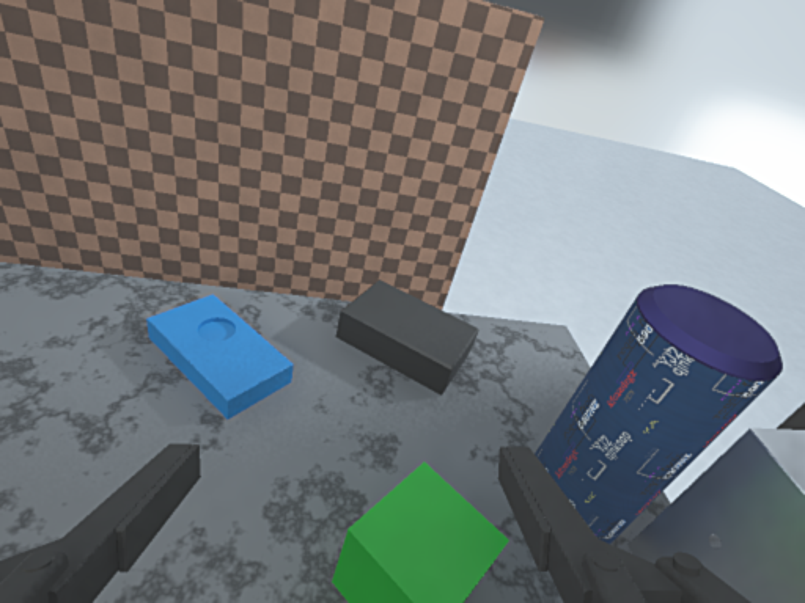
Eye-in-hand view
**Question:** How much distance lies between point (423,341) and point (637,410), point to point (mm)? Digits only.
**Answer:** 141

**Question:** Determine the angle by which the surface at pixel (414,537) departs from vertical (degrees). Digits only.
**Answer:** 90

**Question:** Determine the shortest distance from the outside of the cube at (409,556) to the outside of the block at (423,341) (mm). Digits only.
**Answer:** 85

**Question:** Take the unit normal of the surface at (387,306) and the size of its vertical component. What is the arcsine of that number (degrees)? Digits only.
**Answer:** 90

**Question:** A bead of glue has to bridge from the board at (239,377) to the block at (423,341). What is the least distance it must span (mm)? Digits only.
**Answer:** 48

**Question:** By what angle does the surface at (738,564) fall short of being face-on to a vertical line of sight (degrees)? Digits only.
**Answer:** 90

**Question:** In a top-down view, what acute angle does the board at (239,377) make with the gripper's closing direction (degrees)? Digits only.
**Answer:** 41

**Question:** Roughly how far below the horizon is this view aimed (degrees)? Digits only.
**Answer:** 35

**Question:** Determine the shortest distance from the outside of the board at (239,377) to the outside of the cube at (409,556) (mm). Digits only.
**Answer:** 98

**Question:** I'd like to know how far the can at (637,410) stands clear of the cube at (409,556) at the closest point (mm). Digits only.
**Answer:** 46

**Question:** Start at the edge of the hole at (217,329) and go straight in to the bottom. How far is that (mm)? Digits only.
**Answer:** 3

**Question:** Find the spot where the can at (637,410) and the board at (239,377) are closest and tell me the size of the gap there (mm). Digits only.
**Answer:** 142

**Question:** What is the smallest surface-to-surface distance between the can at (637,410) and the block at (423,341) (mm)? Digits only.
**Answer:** 65

